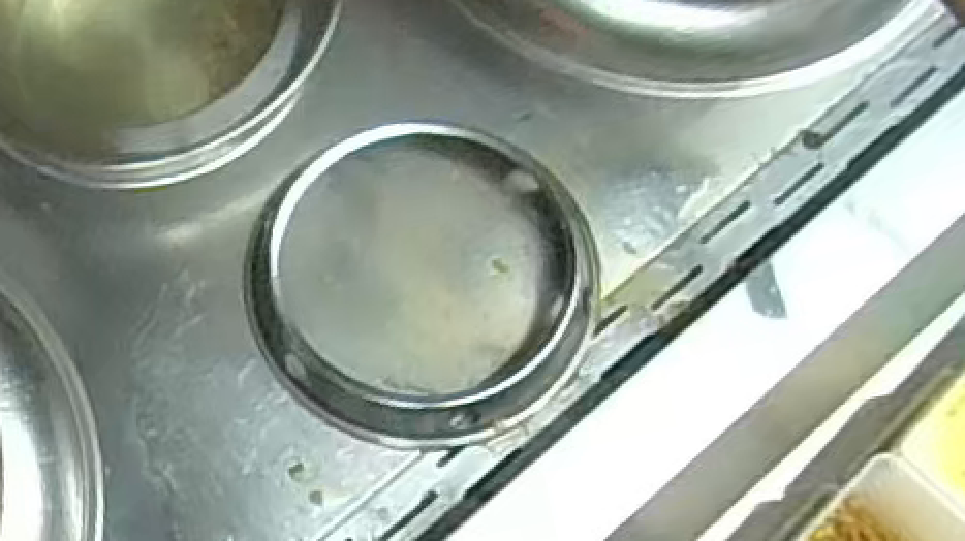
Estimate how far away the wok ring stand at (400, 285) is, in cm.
85.8
